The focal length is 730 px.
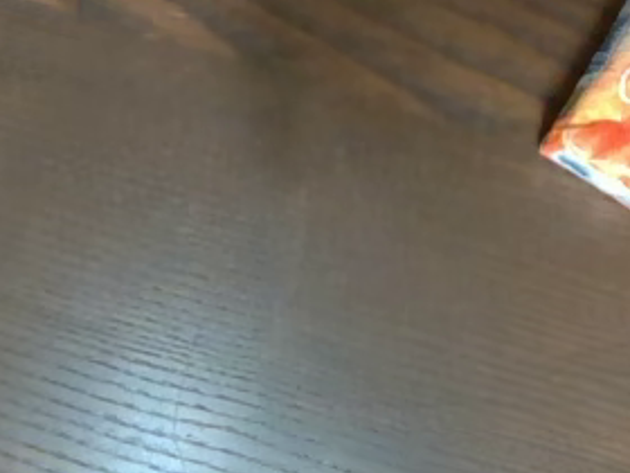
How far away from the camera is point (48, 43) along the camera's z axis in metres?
0.26

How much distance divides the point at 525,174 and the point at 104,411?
0.18 metres

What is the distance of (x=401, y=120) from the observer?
0.27m

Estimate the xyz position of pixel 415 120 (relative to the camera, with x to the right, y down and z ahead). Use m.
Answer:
(0.037, -0.042, 0.268)

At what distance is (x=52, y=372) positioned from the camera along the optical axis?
0.890ft

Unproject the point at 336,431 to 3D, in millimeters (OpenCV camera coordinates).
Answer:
(8, 74, 275)

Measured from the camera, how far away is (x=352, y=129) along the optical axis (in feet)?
0.88

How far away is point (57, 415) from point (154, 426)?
36 mm

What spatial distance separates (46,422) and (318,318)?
0.356 ft

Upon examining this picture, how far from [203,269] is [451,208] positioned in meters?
0.09

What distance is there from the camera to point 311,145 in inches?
10.56

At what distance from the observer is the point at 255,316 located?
27.2 centimetres

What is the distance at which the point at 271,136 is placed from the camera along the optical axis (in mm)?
268

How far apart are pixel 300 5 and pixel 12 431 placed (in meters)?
0.19

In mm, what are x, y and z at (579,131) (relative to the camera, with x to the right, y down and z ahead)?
(90, -35, 246)

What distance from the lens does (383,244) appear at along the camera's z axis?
0.27m

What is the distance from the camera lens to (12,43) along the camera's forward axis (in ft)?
0.86

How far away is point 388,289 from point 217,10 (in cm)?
11.8
